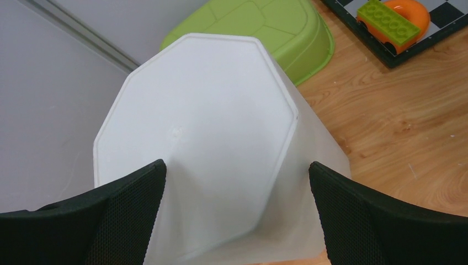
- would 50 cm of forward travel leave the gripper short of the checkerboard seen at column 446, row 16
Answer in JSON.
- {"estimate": false}
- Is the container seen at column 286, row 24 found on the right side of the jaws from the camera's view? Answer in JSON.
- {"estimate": true}
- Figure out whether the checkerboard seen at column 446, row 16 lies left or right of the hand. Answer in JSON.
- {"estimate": "right"}
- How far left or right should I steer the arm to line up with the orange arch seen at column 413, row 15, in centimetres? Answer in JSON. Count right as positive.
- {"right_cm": 26.5}
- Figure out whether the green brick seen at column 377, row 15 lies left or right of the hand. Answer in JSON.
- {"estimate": "right"}
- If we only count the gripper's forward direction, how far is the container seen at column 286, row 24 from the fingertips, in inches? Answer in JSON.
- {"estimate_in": 12.9}
